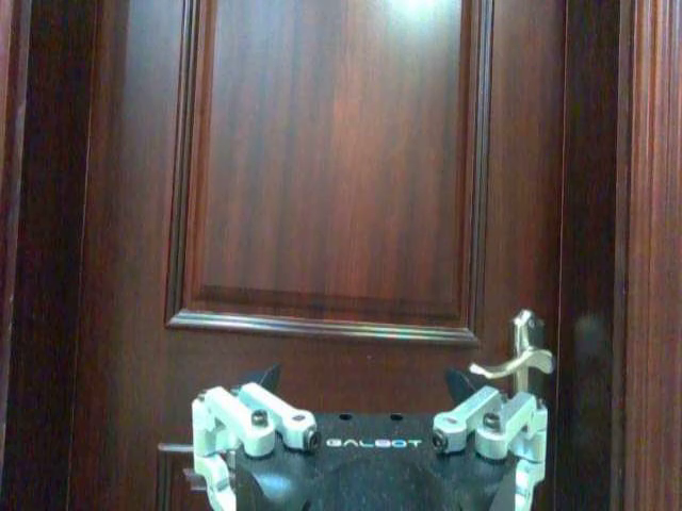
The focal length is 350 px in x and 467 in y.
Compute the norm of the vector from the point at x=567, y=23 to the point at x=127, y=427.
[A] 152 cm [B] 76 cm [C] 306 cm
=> B
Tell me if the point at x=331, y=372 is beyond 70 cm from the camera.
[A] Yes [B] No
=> B
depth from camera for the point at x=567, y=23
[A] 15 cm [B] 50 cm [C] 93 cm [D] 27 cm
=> B
